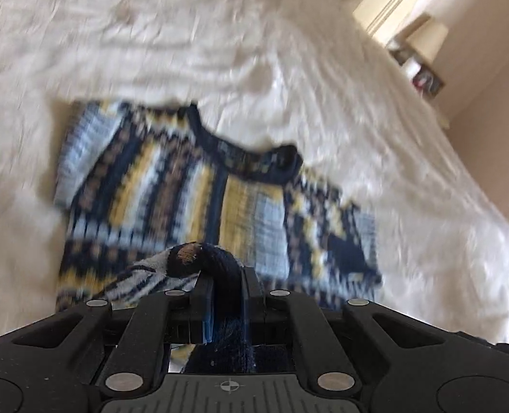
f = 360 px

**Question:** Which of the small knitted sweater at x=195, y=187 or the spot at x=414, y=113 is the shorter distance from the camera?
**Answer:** The small knitted sweater at x=195, y=187.

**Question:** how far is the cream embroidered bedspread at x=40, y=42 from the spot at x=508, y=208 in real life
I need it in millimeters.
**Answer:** Around 1981 mm.

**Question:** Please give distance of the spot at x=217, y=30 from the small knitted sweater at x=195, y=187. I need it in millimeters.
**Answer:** Around 470 mm.

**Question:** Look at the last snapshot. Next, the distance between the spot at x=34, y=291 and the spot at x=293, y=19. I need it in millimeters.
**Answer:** Around 1151 mm.

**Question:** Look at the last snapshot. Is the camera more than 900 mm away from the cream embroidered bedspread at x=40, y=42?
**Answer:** No.

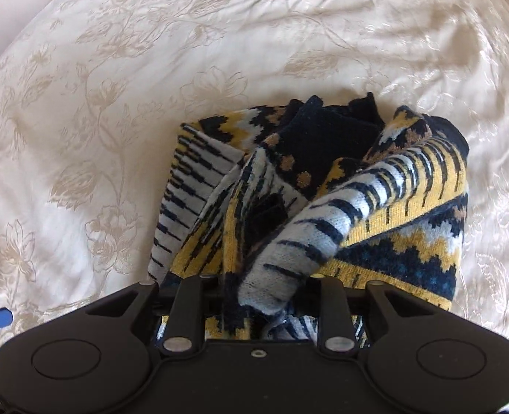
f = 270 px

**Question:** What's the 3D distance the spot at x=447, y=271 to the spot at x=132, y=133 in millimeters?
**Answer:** Around 280 mm.

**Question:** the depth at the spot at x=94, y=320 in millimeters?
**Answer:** Around 60 mm.

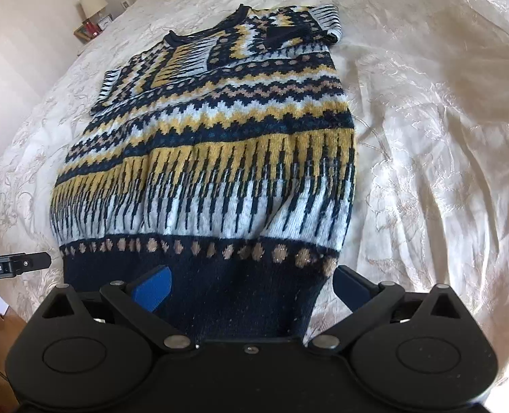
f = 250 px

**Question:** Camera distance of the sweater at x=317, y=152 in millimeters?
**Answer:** Around 181 mm.

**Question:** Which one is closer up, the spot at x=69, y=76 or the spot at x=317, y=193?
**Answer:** The spot at x=317, y=193.

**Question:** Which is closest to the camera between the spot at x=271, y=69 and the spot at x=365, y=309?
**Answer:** The spot at x=365, y=309.

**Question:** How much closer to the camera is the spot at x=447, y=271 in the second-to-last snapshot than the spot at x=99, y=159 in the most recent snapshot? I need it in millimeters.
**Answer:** 135 mm.

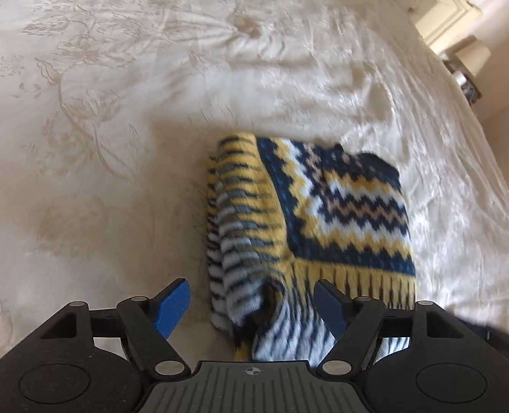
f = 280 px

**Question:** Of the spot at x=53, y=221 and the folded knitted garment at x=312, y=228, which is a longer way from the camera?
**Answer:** The folded knitted garment at x=312, y=228.

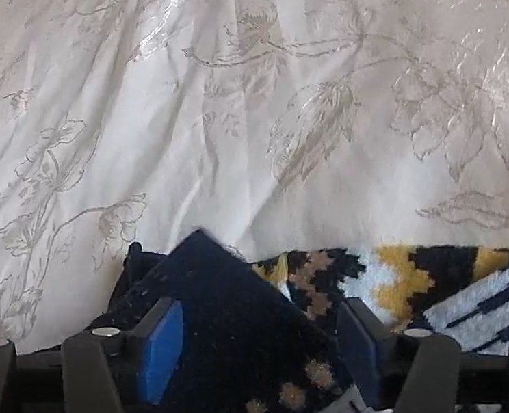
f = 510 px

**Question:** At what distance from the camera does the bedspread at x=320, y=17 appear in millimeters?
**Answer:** Around 288 mm.

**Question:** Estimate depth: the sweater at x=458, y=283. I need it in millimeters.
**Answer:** Around 171 mm.

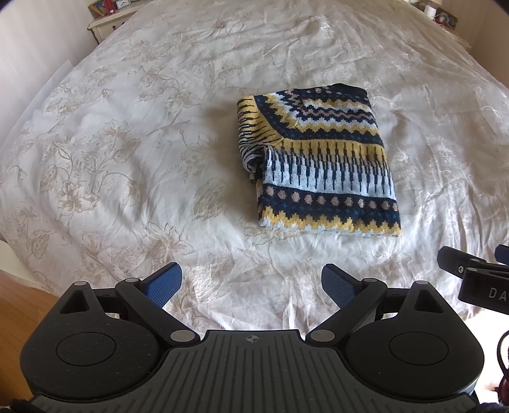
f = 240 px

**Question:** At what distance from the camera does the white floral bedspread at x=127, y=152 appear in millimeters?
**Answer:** Around 348 mm.

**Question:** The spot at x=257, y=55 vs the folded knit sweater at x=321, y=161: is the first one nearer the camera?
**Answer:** No.

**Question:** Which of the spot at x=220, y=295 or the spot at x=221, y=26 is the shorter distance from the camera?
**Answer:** The spot at x=220, y=295.

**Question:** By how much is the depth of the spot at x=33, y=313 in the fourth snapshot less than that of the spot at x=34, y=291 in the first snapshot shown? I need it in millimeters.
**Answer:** 103 mm.

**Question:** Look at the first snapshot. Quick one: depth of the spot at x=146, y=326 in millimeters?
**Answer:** Around 83 mm.

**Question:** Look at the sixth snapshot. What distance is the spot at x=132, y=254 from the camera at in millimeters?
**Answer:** Around 303 mm.

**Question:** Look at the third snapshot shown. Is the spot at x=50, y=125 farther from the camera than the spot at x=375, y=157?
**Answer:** Yes.

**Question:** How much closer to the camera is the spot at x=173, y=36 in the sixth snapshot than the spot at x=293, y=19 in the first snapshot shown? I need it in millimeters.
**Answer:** 556 mm.

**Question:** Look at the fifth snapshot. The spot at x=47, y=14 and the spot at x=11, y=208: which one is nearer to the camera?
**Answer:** The spot at x=11, y=208.

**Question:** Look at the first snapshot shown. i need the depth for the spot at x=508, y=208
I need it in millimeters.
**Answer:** Around 1518 mm.

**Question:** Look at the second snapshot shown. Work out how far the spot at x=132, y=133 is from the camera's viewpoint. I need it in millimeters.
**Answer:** Around 234 mm.

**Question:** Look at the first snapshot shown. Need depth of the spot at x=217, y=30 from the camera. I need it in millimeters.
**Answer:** Around 698 mm.

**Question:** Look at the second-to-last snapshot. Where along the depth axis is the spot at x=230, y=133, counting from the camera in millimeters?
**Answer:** Around 276 mm.

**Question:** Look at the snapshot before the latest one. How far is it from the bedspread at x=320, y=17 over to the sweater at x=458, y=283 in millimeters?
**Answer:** Around 185 mm.

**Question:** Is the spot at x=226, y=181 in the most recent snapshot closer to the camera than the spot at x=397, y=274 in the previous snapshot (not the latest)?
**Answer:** No.

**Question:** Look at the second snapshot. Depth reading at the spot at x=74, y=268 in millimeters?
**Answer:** Around 206 mm.

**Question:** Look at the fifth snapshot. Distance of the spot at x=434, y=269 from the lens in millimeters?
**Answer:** Around 178 mm.

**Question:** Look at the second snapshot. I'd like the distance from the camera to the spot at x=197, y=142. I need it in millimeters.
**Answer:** Around 211 mm.

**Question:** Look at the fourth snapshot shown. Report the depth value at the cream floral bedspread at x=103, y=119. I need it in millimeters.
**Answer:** Around 205 mm.

